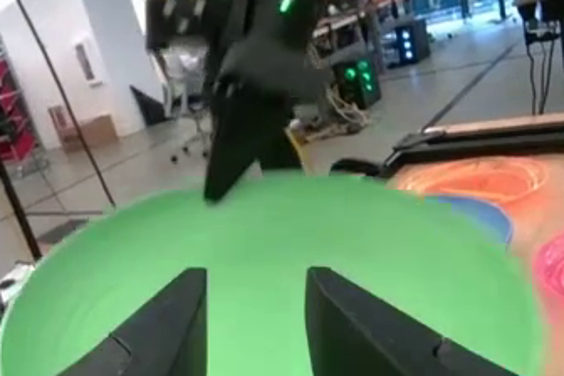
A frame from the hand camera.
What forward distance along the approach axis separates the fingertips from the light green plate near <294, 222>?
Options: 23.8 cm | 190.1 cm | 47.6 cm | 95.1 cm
23.8 cm
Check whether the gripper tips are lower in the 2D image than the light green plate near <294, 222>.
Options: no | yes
yes
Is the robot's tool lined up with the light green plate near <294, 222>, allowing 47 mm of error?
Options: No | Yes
No
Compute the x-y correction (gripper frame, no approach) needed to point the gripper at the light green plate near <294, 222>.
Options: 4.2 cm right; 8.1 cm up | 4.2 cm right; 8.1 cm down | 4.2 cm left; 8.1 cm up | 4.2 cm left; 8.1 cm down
4.2 cm right; 8.1 cm down
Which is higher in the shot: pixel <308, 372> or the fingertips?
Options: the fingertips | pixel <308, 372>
the fingertips
